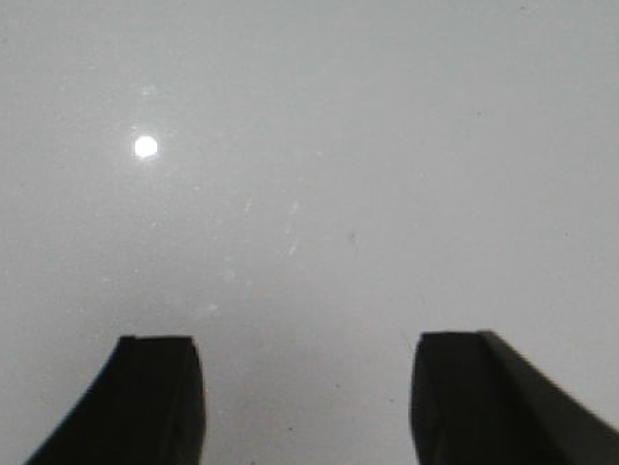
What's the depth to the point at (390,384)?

It's about 0.314 m away.

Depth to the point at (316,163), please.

About 0.361 m.

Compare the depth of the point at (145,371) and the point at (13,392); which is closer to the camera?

The point at (145,371) is in front.

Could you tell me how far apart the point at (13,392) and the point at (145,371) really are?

0.244 m or so.

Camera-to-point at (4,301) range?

0.324 m.

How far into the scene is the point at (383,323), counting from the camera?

It's about 0.326 m away.

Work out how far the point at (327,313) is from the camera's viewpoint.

Looks like 0.327 m.

